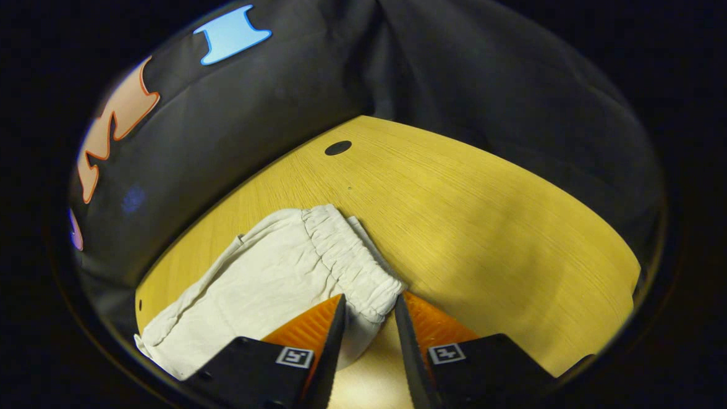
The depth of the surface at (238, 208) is 12.5 inches.
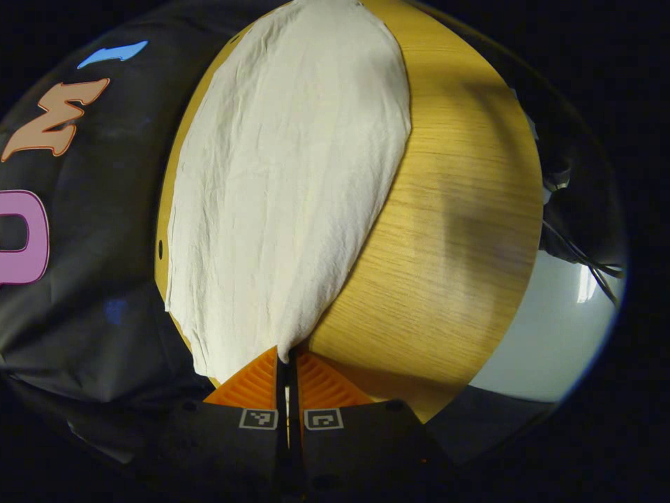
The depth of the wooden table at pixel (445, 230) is 3.4 inches.
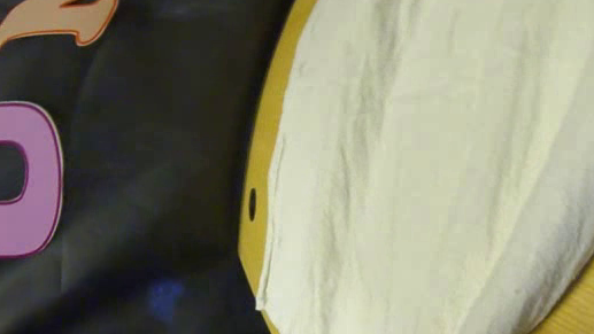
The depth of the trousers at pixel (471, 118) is 5.3 inches.
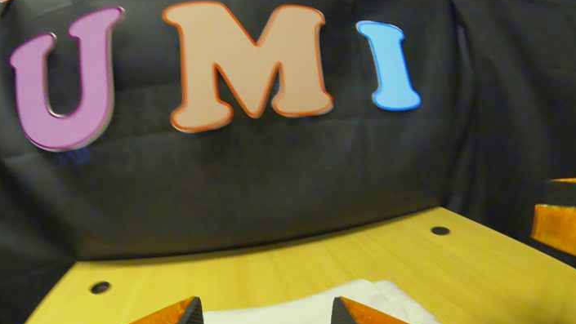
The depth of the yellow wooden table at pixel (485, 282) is 13.5 inches.
